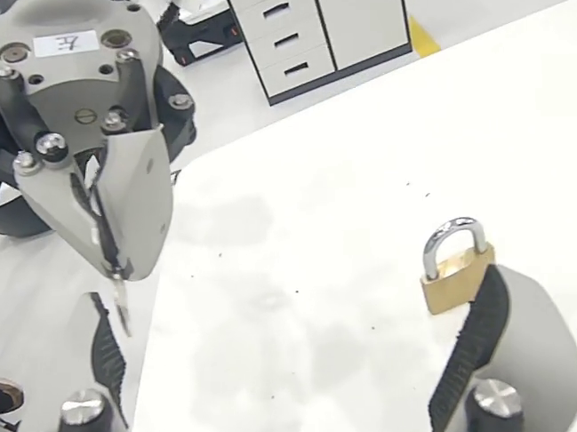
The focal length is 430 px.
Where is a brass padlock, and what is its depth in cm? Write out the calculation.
Position in the image: (452, 283)
Opposite edges: (423, 275), (493, 249)
Span in pixels = sqrt((493 - 423)^2 + (275 - 249)^2) = 75 px
Physical span ≈ 4.4 cm
Distance = focal length * physical span / span in pixels = 430 * 4.4 / 75 = 25.2 cm
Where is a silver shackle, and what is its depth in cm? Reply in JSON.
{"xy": [463, 224], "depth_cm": 23.0}
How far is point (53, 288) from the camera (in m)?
1.831
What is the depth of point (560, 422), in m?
0.077
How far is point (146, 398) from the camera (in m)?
0.320
